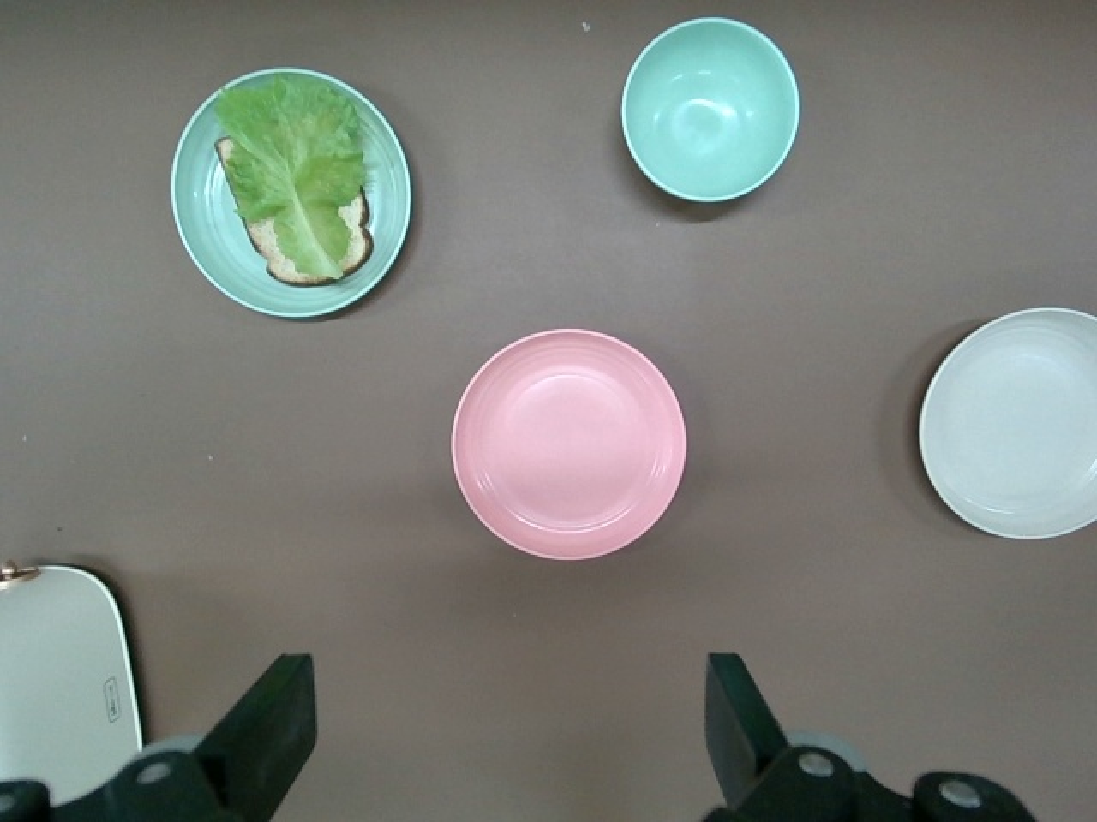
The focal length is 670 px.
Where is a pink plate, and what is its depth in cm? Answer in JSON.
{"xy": [569, 428], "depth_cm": 58.2}
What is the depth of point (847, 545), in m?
0.59
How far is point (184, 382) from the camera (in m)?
0.59
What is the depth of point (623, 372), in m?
0.57
